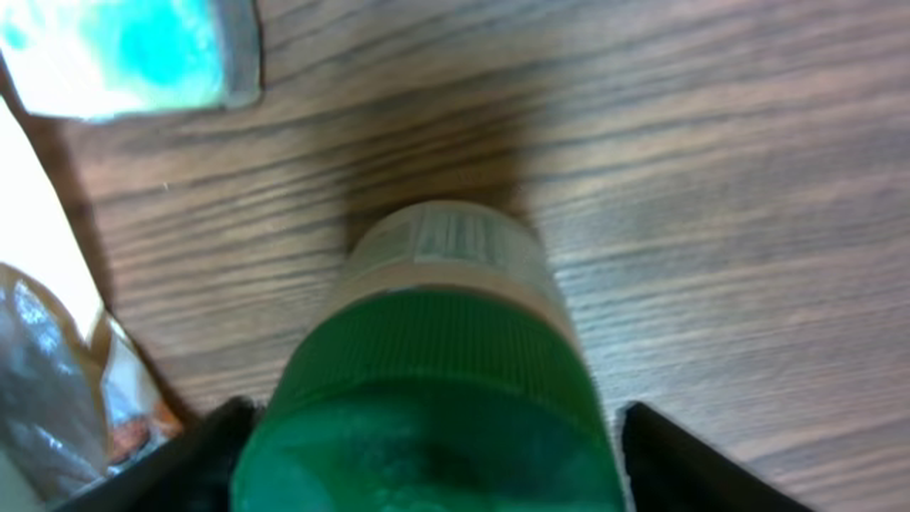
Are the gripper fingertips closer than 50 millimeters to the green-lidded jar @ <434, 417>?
yes
